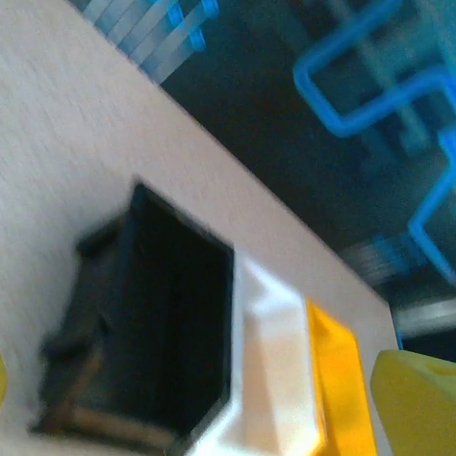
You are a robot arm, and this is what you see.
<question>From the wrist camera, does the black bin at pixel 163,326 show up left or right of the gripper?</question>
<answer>left</answer>
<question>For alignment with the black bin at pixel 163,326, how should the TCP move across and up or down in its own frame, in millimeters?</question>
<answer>left by 23 / down by 168</answer>
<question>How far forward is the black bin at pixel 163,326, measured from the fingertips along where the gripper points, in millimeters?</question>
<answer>205</answer>
